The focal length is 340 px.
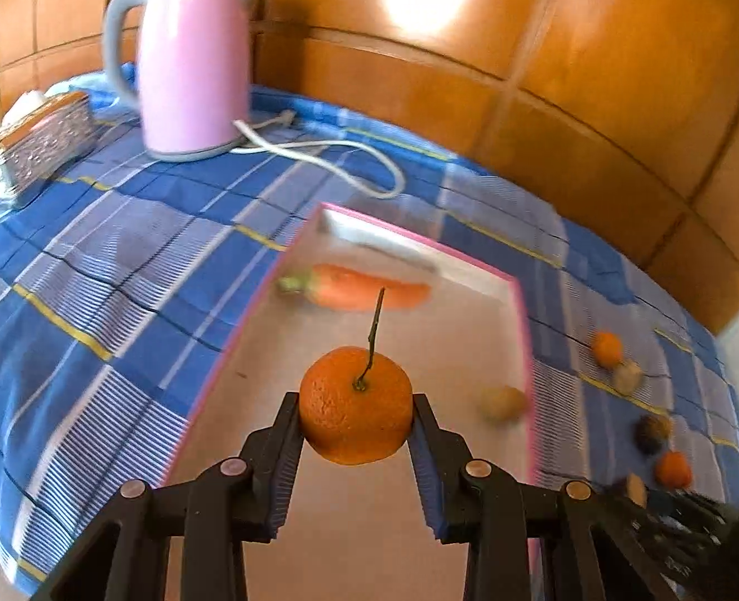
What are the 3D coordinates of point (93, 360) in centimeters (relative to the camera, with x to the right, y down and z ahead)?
(-17.4, 3.7, 16.1)

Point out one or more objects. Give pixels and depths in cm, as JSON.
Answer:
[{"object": "stemmed mandarin", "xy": [355, 406], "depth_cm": 9.4}, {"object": "small tan fruit", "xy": [502, 402], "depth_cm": 20.1}]

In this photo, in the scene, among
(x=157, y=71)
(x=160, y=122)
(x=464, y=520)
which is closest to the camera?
(x=464, y=520)

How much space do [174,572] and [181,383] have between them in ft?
0.366

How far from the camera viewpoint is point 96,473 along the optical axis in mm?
123

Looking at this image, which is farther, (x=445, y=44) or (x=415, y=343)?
(x=445, y=44)

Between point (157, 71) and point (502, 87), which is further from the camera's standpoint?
point (502, 87)

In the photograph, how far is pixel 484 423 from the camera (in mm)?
211

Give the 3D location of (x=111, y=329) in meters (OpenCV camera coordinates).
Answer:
(-0.172, 0.018, 0.180)

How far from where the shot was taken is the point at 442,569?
0.140 m

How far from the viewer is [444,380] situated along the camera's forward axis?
0.740ft

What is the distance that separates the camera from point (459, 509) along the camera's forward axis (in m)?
0.064

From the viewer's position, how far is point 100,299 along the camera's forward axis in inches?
7.52

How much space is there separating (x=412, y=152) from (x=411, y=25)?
19.4 cm

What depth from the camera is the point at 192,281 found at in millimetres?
226

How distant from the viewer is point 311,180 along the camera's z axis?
0.351 metres

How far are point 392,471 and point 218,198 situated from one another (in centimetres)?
27.8

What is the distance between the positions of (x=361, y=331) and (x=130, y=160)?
0.358 meters
